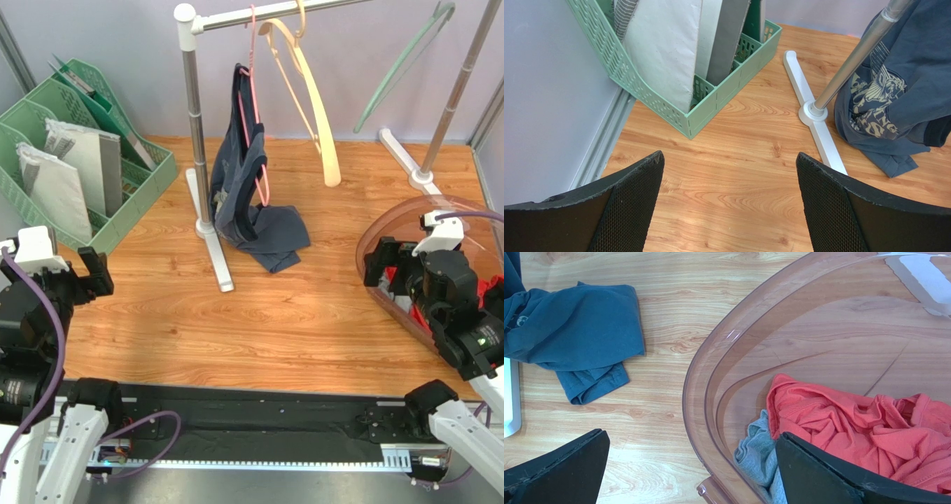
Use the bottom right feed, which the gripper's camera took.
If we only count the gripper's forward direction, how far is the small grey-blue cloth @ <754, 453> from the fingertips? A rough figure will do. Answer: Roughly 7 centimetres
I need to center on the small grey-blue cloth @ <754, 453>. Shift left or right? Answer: Right
